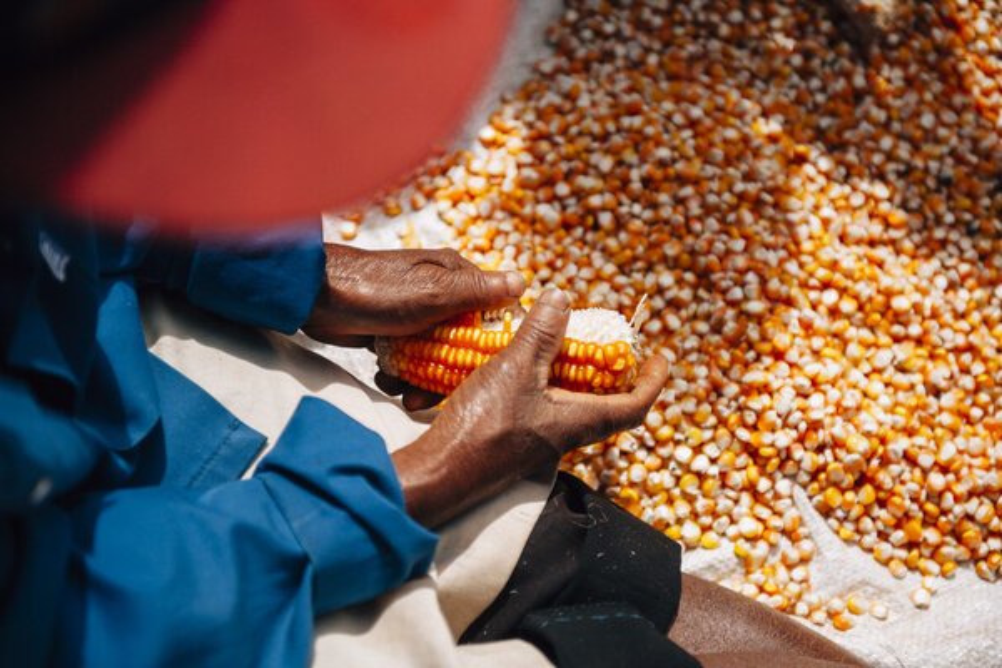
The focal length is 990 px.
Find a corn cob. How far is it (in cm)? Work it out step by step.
Pixel: (493, 331)
Endpoints: (376, 351), (633, 348)
Apparent size = sqrt((633 - 376)**2 + (351 - 348)**2) = 257 px
True size ~ 16.0 cm
Depth = focal length * true size / apparent size = 990 * 16.0 / 257 = 61.6 cm
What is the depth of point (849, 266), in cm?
83.2
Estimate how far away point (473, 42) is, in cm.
32.7
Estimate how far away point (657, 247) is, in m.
0.836
